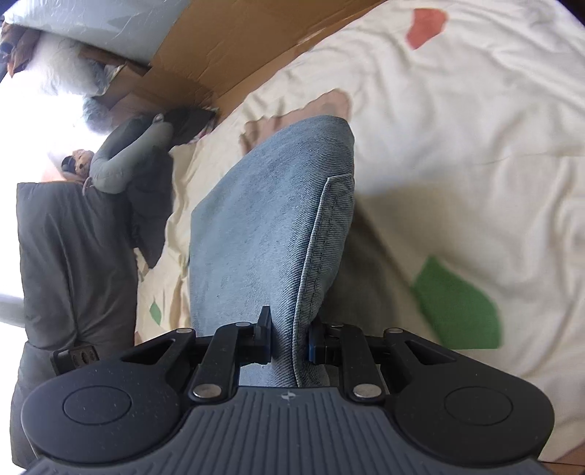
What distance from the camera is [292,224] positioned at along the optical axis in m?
0.117

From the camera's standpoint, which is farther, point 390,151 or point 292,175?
point 390,151

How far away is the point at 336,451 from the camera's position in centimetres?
4.1

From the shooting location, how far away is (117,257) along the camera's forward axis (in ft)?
2.124

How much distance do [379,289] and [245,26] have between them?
50.5cm

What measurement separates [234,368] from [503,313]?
0.523 feet

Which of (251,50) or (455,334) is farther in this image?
(251,50)

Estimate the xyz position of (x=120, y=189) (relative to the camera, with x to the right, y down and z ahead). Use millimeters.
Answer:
(-435, -149, 586)

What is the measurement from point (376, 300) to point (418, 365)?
0.455ft

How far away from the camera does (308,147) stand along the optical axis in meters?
0.131

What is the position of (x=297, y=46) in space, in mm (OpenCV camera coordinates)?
(10, -371, 401)

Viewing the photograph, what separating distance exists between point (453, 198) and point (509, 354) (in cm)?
11.4

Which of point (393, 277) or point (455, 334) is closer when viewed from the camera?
point (455, 334)

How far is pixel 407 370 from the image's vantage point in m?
0.064

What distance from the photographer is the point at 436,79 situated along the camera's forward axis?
185 mm

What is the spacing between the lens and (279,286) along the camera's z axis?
11.2 cm

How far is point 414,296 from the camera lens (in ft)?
0.587
